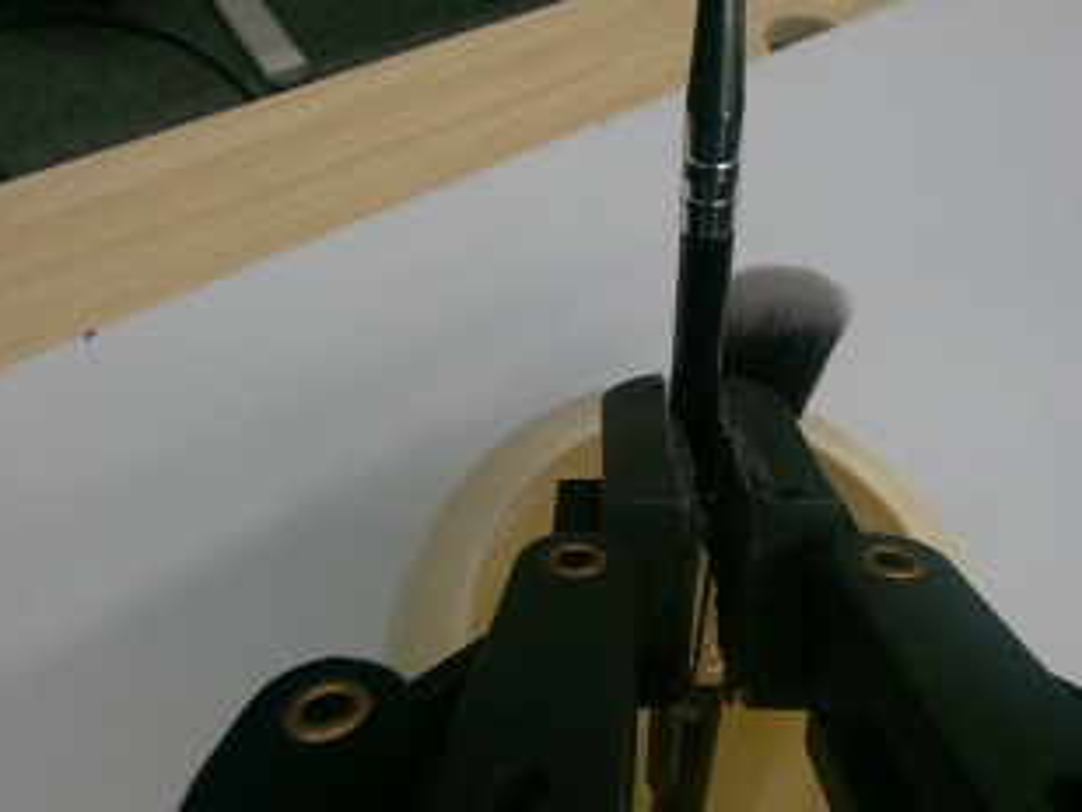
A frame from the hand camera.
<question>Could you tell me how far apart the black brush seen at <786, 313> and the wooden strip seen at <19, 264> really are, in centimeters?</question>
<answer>They're about 29.3 cm apart.</answer>
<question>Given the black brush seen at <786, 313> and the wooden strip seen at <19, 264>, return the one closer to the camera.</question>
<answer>The black brush is nearer the lens.</answer>
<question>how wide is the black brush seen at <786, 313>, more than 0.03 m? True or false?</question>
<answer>false</answer>
